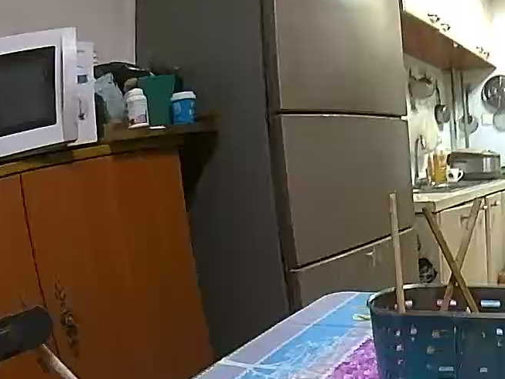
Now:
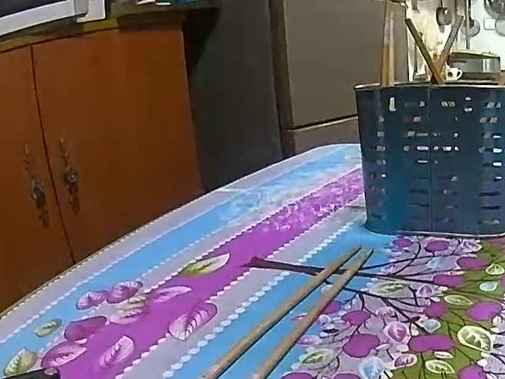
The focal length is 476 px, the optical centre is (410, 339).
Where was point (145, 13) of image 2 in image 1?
[138, 138]
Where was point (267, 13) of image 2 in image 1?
[265, 140]
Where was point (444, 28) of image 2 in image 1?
[443, 126]
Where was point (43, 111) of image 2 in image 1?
[36, 248]
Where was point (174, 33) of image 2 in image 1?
[170, 159]
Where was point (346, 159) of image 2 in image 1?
[355, 321]
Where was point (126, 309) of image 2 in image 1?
out of view
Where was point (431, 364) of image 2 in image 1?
out of view
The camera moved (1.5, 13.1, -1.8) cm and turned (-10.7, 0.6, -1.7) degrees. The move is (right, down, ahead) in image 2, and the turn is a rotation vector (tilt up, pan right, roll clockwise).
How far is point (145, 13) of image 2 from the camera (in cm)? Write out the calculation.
Same point in image 1: (138, 138)
Lens distortion: too large to triangulate
Depth by eye ≈ 74.6 cm
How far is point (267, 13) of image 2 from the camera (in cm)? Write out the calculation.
Same point in image 1: (265, 140)
Lens distortion: too large to triangulate
Depth by eye ≈ 86.8 cm
